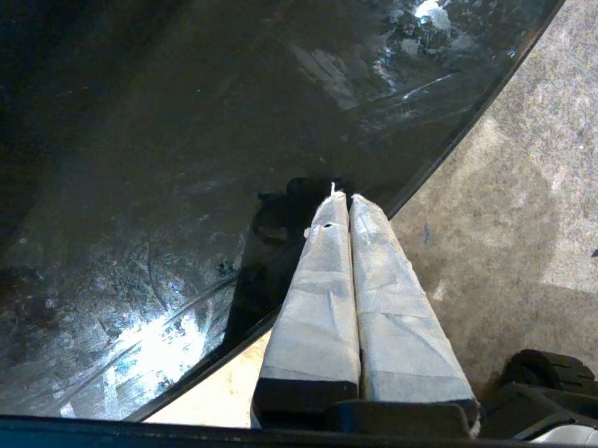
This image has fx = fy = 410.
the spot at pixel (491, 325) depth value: 577 millimetres
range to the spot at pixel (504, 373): 578 millimetres
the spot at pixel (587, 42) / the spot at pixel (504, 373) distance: 490 millimetres
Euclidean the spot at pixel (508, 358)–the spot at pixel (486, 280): 121 millimetres
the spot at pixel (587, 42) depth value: 556 millimetres
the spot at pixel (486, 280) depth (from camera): 575 millimetres
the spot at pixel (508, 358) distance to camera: 579 millimetres
